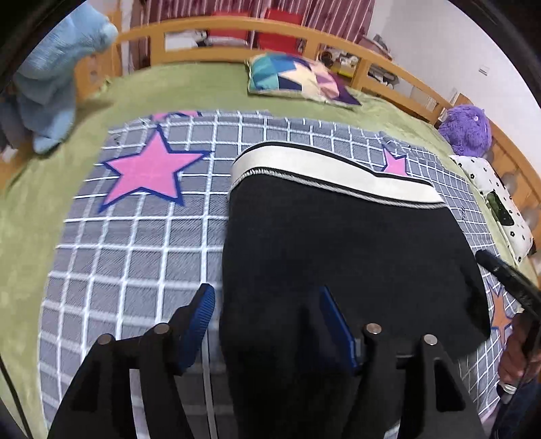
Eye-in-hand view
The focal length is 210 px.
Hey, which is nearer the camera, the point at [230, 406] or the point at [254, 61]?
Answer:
The point at [230, 406]
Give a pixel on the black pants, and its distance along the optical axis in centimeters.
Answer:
[338, 253], 15.9 centimetres
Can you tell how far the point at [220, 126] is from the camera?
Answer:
31.3 centimetres
